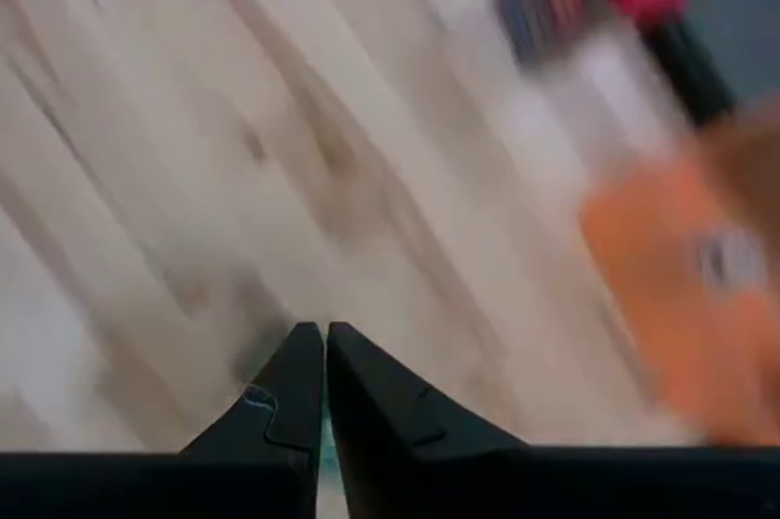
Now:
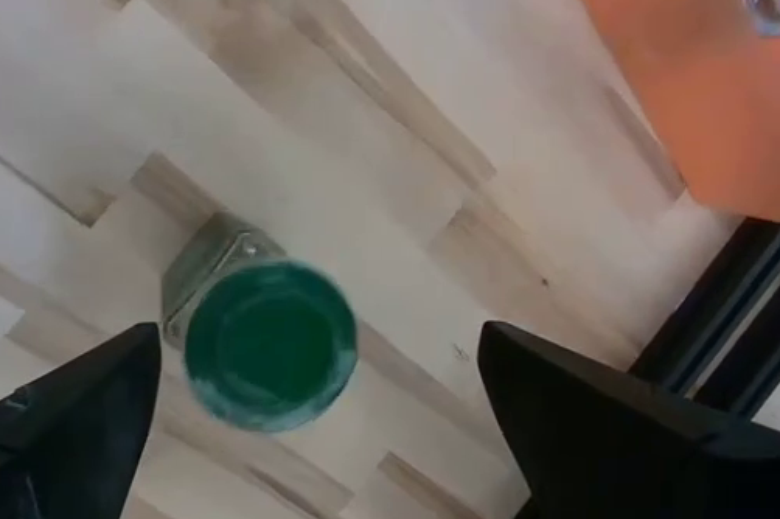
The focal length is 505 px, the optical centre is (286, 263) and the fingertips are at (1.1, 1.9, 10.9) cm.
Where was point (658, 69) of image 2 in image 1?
[646, 305]
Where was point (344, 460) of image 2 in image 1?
out of view
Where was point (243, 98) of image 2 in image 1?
[327, 248]
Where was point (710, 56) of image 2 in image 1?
[685, 306]
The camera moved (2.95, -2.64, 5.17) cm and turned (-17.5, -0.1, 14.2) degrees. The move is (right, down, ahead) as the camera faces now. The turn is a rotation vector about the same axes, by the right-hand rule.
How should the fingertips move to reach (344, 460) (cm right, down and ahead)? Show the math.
In image 1: out of view, so can't triangulate
Estimated depth ≈ 26.0 cm
Right of the camera = (x - centre x) * depth / focal length = (344 - 286) * 26.0 / 505 = 3.0 cm
Down from the camera = (y - centre y) * depth / focal length = (460 - 263) * 26.0 / 505 = 10.1 cm
Offset = (right, down, depth) - fingertips = (3.0, 10.1, 26.0) - (1.1, 1.9, 10.9) = (1.9, 8.2, 15.1) cm
If I closed now, would that point be between the fingertips? no
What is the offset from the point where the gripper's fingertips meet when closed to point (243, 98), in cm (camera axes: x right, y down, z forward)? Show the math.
In image 1: (327, 248)
Lens distortion: small
With the camera's turn undone = (327, 248) rotated by (17.5, 0.1, -14.2) degrees = (305, 78)
Shift in x = 305 - 243 = 62 px
Pixels from centre = 305 - 286 = 19 px
Depth = (focal length * move right - pixels from centre * move ahead) / shift = (505 * 2.95 - 19 * 5.17) / 62 = (1489.75 - 98.23) / 62 = 1391.52 / 62 = 22.4 cm
Right of the camera = (x - centre x) * depth / focal length = (243 - 286) * 22.4 / 505 = -1.9 cm
Down from the camera = (y - centre y) * depth / focal length = (98 - 263) * 22.4 / 505 = -7.3 cm
Offset = (right, down, depth) - fingertips = (-1.9, -7.3, 22.4) - (1.1, 1.9, 10.9) = (-3.0, -9.2, 11.5) cm
If I closed now, would that point be between the fingertips? no
